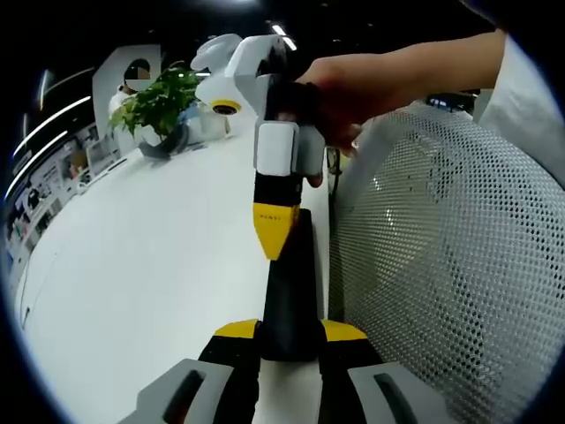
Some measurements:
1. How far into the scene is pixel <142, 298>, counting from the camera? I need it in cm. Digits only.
13.3
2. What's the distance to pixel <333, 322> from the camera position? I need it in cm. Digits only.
9.6
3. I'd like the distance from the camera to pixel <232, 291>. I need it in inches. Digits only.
5.8
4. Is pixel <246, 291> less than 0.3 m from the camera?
yes
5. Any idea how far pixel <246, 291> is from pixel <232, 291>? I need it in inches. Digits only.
0.5
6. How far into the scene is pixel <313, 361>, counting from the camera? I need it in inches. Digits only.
4.0
